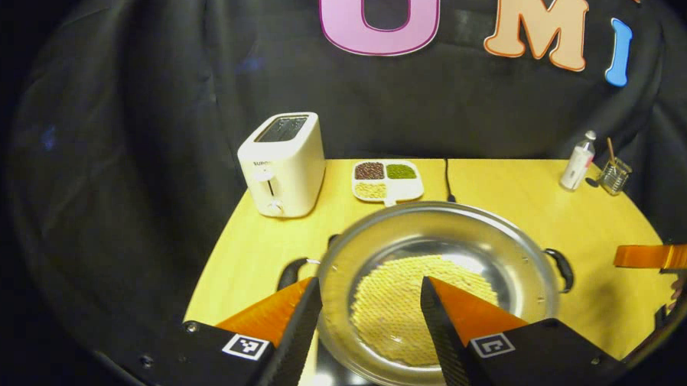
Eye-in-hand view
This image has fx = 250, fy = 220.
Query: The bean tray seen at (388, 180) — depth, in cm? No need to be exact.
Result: 54 cm
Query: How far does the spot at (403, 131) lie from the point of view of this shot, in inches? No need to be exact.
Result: 24 in
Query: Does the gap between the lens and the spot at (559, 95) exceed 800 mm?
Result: no
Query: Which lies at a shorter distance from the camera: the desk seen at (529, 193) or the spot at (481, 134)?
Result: the desk seen at (529, 193)
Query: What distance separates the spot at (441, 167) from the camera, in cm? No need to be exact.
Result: 59 cm
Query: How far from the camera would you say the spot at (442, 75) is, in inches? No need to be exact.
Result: 18 in
